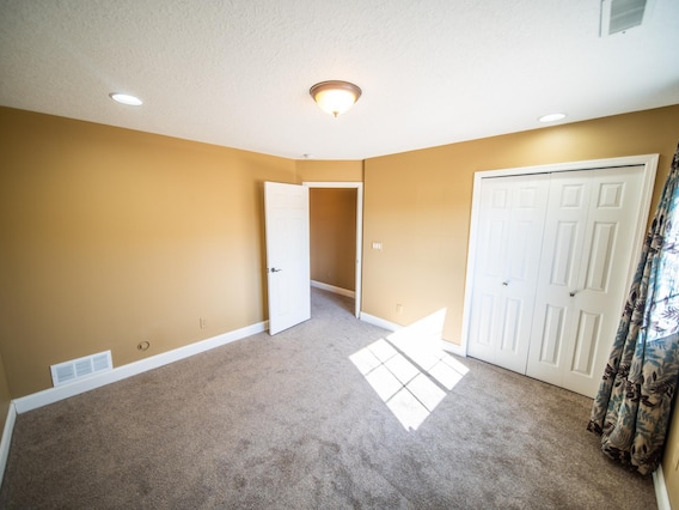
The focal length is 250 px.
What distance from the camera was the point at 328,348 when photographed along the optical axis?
10.5ft

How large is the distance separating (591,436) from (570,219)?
1734 mm

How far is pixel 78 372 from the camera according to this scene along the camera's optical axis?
2355 mm

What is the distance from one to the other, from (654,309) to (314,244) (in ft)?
16.7

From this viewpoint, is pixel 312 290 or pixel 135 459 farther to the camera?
pixel 312 290

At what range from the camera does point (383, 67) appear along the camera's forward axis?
4.61 ft

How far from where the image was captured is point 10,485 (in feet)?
5.14

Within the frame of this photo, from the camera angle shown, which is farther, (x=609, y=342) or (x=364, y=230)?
(x=364, y=230)

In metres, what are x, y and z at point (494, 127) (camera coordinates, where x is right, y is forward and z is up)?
(1.42, 2.34, 1.17)

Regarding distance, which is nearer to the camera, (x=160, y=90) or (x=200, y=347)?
(x=160, y=90)

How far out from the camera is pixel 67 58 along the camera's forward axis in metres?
1.33

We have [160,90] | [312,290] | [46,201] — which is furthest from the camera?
[312,290]

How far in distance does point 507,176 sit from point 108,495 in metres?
3.94

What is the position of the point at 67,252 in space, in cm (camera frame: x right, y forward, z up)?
(-238, 223, 3)

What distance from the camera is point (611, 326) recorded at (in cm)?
219

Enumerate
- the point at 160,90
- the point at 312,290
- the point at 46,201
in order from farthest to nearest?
the point at 312,290, the point at 46,201, the point at 160,90

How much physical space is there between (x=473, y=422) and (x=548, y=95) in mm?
2477

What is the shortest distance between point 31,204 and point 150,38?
6.30 ft

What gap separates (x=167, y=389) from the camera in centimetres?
243

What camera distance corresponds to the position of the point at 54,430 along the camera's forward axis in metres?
1.97

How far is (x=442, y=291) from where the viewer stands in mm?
3115

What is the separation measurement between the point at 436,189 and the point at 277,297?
2.51 meters

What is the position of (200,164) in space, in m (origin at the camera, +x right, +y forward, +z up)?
(-1.58, 2.90, 1.03)
